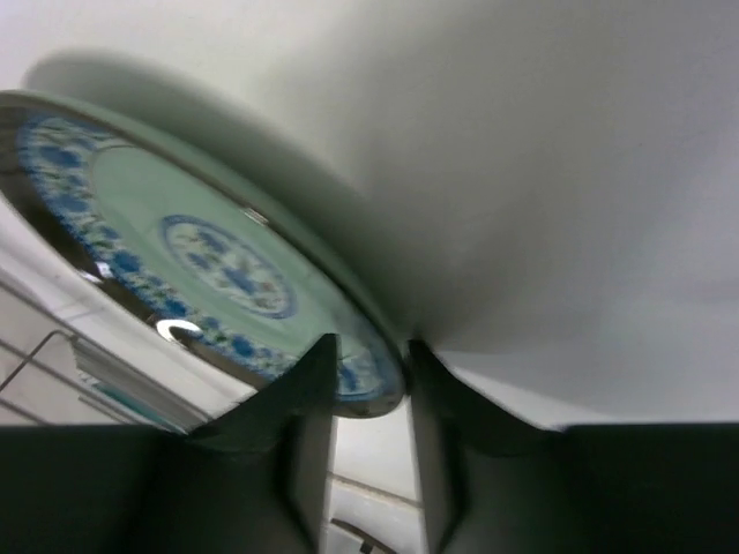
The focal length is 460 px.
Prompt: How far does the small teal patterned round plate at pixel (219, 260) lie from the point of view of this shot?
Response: 14.6 cm

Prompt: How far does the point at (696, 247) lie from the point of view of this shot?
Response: 7.4 cm

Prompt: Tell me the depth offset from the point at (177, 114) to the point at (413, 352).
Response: 2.2 cm

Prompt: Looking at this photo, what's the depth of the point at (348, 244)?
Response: 11.6 cm

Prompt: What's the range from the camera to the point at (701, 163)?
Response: 6.3 cm

